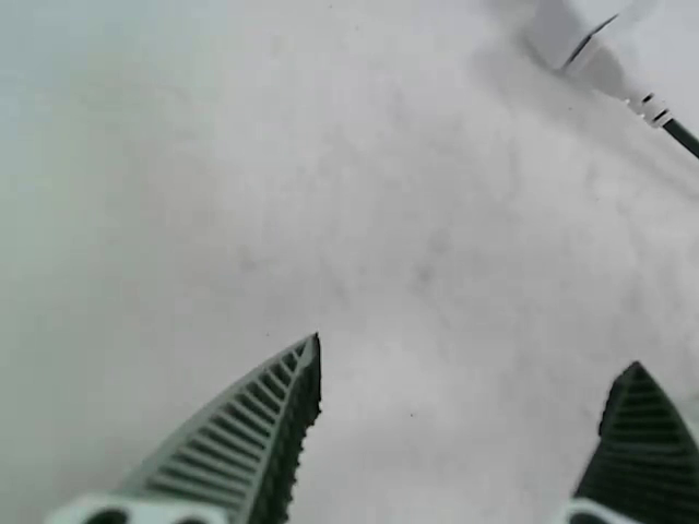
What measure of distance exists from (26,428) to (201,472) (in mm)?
147

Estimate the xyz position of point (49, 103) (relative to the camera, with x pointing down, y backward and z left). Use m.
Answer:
(-0.067, -0.206, 0.125)

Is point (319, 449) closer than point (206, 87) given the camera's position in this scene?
Yes

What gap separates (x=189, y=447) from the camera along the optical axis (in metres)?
0.088

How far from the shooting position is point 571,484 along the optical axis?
16.6 cm

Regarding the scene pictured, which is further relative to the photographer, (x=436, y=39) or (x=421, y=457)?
(x=436, y=39)

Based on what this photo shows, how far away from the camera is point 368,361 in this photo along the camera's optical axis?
0.179 metres

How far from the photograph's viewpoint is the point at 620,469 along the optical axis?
0.094 metres

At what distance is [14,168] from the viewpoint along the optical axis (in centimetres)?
20.4

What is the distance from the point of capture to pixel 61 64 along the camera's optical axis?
8.19 inches

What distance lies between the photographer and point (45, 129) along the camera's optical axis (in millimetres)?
205

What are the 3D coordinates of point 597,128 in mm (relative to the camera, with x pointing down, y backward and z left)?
(-50, -182, -91)

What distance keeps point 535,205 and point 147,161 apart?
15.1 cm

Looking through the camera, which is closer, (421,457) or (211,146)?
(421,457)

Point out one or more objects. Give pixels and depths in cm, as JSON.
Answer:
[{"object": "white connector", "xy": [591, 44], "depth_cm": 16.5}, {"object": "counter", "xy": [218, 164], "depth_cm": 19.5}]

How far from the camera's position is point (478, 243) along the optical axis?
0.592ft

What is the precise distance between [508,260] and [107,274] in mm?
153

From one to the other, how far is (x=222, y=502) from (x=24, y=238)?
0.558 feet
